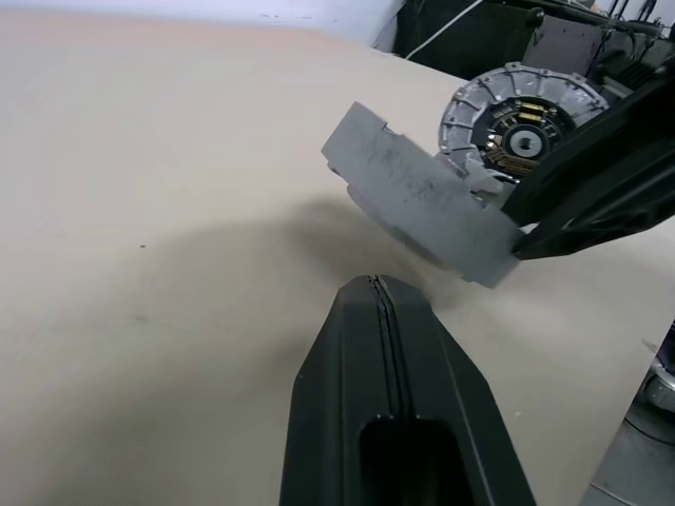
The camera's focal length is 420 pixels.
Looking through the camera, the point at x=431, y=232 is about 14.5 cm away.
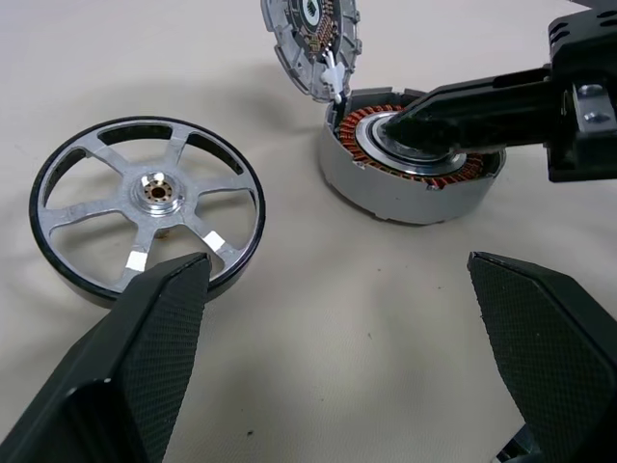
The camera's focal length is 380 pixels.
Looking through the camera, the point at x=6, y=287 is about 13.3 cm away.
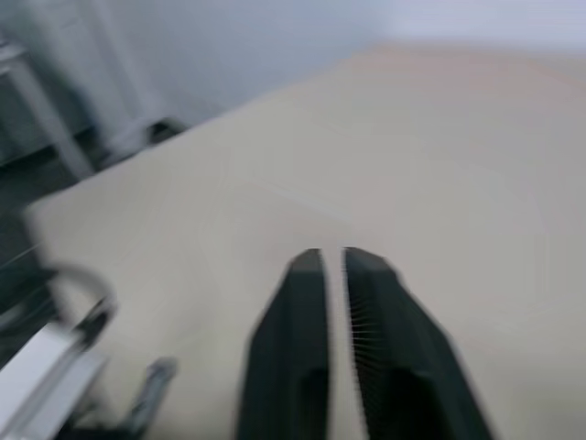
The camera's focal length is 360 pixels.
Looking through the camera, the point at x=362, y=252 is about 9.1 cm away.
